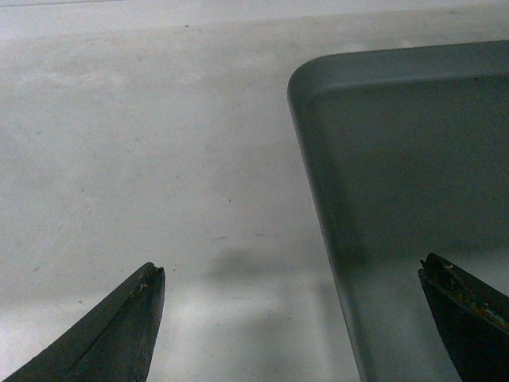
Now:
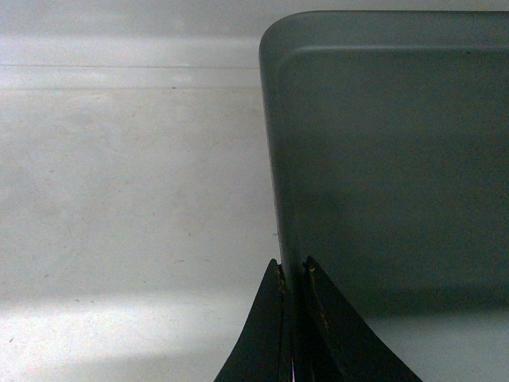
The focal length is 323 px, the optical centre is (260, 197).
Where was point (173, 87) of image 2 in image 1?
[186, 24]
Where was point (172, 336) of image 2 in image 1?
[223, 348]
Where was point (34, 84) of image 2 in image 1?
[12, 31]
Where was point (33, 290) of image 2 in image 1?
[17, 290]
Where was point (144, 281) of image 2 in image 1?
[173, 269]
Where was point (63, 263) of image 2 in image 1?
[58, 250]
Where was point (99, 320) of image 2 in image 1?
hidden
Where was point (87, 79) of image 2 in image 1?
[78, 20]
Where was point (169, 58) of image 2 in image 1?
out of view
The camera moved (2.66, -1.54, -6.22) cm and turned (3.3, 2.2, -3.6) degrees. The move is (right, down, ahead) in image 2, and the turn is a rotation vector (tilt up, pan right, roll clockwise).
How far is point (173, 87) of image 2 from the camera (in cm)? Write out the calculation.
In image 1: (186, 24)
Lens distortion: small
Corrected for the turn = (186, 24) rotated by (-3.3, -2.2, 3.6) degrees = (185, 41)
Parallax in y = 41 - 87 = -46 px
Pixels from centre = 41 - 197 = -156 px
Depth = (focal length * move down - pixels from centre * move ahead) / parallax = (323 * (-1.54) - (-156) * (-6.22)) / (-46) = (-497.42 - 970.32) / (-46) = -1467.74 / (-46) = 31.9 cm
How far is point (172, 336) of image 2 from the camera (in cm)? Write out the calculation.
In image 1: (223, 348)
Lens distortion: small
Corrected for the turn = (223, 348) rotated by (-3.3, -2.2, 3.6) degrees = (199, 369)
Parallax in y = 369 - 336 = 33 px
Pixels from centre = 369 - 197 = 172 px
Depth = (focal length * move down - pixels from centre * move ahead) / parallax = (323 * (-1.54) - 172 * (-6.22)) / 33 = (-497.42 - (-1069.84)) / 33 = 572.42 / 33 = 17.3 cm
